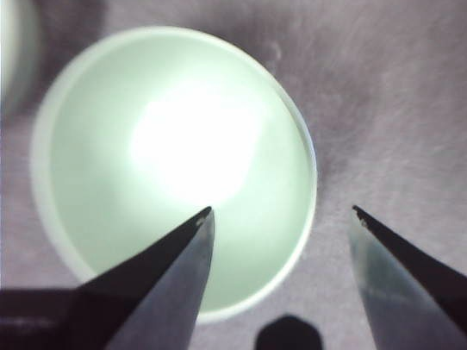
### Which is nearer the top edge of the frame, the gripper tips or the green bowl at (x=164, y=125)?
The green bowl at (x=164, y=125)

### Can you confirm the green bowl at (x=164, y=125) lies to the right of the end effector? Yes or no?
No

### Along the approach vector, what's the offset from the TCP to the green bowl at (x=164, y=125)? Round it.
About 4 in

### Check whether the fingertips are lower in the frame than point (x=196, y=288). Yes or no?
No

